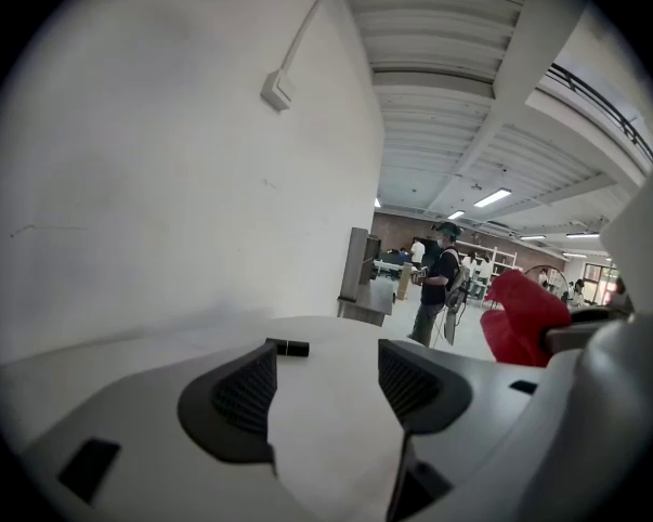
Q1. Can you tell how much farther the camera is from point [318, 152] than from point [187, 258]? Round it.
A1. About 0.3 meters.

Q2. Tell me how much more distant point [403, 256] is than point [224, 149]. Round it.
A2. About 3.5 meters.

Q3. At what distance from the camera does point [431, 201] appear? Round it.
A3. About 3.7 meters.

